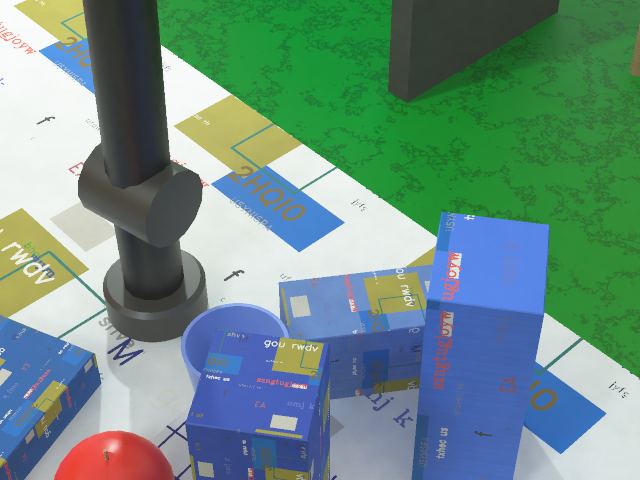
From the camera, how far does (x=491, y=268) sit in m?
0.74

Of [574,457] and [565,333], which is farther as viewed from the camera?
[565,333]

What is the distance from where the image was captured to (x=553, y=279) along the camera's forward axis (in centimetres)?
190.3

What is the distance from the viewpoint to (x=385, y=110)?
222.1 centimetres

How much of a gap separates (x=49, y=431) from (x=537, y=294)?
380 mm

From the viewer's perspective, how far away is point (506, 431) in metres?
0.79

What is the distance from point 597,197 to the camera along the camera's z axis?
2.04 metres

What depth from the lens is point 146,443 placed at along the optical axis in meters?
0.80

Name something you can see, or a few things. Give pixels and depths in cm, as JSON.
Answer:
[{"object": "box", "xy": [363, 326], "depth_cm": 86.4}]

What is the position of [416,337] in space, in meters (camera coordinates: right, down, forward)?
(0.072, 0.072, 0.872)

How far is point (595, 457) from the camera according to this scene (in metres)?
0.87

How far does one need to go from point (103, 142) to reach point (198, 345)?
0.16 meters

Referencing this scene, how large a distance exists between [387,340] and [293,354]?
0.20 m

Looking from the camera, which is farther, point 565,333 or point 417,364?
point 565,333

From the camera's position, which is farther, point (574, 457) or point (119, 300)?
point (119, 300)

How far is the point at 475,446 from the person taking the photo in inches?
31.90

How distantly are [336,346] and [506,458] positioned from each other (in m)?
0.15

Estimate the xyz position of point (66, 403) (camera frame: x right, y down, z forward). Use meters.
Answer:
(-0.189, 0.122, 0.879)
